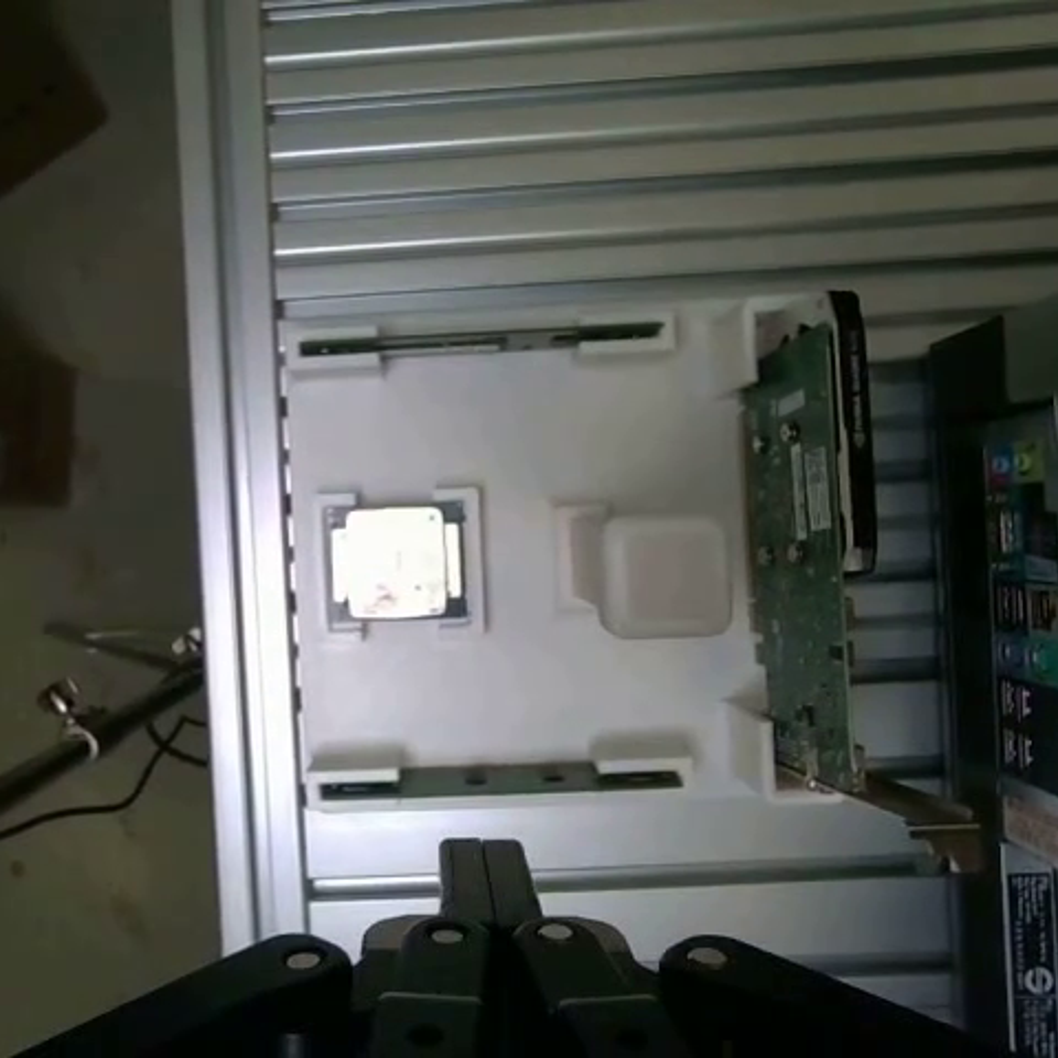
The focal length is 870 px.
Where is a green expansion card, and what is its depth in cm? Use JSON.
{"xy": [787, 408], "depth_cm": 29.3}
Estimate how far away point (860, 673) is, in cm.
34.6
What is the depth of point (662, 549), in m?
0.200
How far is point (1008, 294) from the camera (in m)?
0.339
